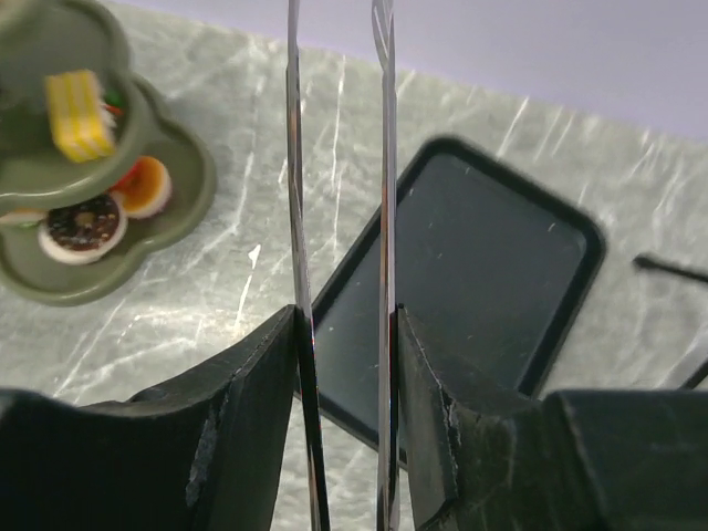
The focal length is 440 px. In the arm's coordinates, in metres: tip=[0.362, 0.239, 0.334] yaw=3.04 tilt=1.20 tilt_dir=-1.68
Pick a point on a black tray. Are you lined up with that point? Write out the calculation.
Black tray: at (498, 260)
Going straight down, the gripper lands at: (347, 377)
Gap right in the picture ~ 0.169 m
Gap up in the picture ~ 0.132 m
Picture right, in the arm's axes = (cos(yaw), sin(yaw)) = (cos(3.04), sin(3.04)) = (-0.995, 0.101)
Picture up, in the arm's axes = (-sin(yaw), cos(yaw)) = (-0.101, -0.995)
Move = gap right * picture right + gap up * picture up = 0.169 * (-0.995, 0.101) + 0.132 * (-0.101, -0.995) = (-0.181, -0.114) m
Goal = tip + move = (0.362, 0.239) + (-0.181, -0.114) = (0.181, 0.125) m
Length of the move = sqrt((-0.181)**2 + (-0.114)**2) = 0.214 m
Lined up (within 0.02 m)? 0.214 >= 0.02, so no
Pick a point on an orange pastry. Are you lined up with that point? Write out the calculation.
Orange pastry: at (144, 193)
Going straight down, the gripper lands at: (347, 377)
Gap right in the picture ~ -0.212 m
Gap up in the picture ~ 0.177 m
Picture right, in the arm's axes = (cos(yaw), sin(yaw)) = (cos(3.04), sin(3.04)) = (-0.995, 0.101)
Picture up, in the arm's axes = (-sin(yaw), cos(yaw)) = (-0.101, -0.995)
Move = gap right * picture right + gap up * picture up = -0.212 * (-0.995, 0.101) + 0.177 * (-0.101, -0.995) = (0.193, -0.198) m
Goal = tip + move = (0.362, 0.239) + (0.193, -0.198) = (0.555, 0.041) m
Length of the move = sqrt(0.193**2 + (-0.198)**2) = 0.277 m
Lined up (within 0.02 m)? 0.277 >= 0.02, so no
